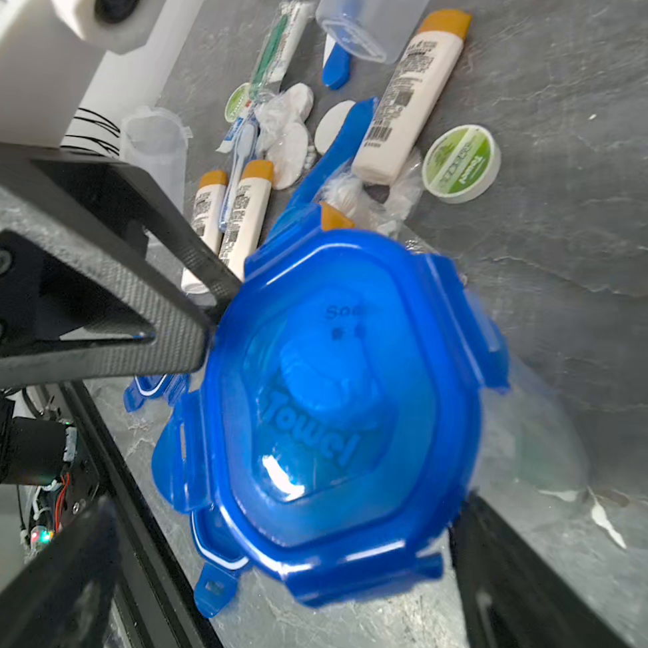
TCP lateral offset to the lid at pixel (x=465, y=159): right 11 cm
the lid at pixel (x=465, y=159) forward offset from the gripper tips along the approach axis: 21 cm
the lid at pixel (x=465, y=159) vertical offset from gripper line, gripper frame: up 2 cm
